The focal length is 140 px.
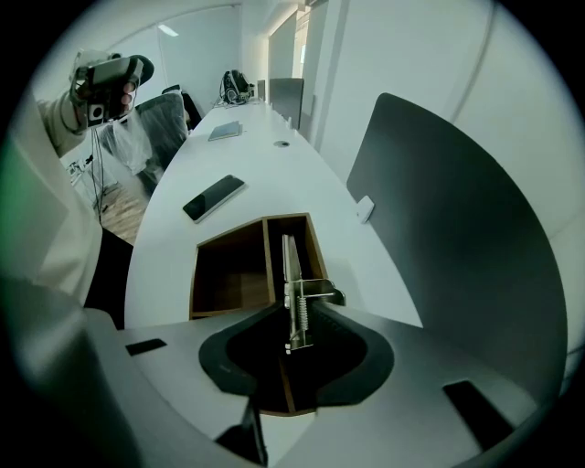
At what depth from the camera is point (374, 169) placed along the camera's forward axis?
9.70 inches

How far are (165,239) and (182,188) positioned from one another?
180 millimetres

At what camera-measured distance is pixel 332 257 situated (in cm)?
26.2

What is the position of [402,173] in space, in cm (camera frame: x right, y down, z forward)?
(18.4, -10.3, 18.7)

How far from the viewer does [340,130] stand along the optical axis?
0.444m

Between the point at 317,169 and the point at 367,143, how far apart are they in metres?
0.197

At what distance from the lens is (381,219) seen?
265mm

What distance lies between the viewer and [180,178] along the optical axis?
0.363 m

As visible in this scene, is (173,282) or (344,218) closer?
(173,282)

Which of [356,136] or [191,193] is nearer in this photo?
[191,193]

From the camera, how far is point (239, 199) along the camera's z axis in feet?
1.064

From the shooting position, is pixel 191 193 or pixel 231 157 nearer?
pixel 191 193

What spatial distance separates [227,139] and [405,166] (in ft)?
2.229

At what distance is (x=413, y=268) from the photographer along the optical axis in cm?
20.5

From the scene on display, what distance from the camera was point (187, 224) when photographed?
275 mm

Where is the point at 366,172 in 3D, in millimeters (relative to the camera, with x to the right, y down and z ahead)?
(160, -136, 271)

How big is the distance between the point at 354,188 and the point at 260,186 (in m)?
0.247

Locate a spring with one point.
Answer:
(303, 315)
